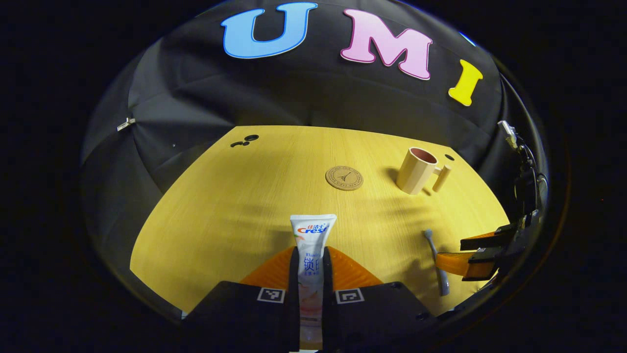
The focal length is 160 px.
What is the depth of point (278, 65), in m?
0.37
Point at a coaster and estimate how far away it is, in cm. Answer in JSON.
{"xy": [344, 177], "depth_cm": 36.8}
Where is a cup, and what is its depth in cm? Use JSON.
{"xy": [416, 170], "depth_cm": 29.5}
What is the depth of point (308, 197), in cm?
31.1
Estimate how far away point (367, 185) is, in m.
0.36
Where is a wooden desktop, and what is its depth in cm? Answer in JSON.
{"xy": [235, 206], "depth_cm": 27.5}
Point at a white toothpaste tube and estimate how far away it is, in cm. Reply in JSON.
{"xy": [312, 231], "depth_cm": 13.5}
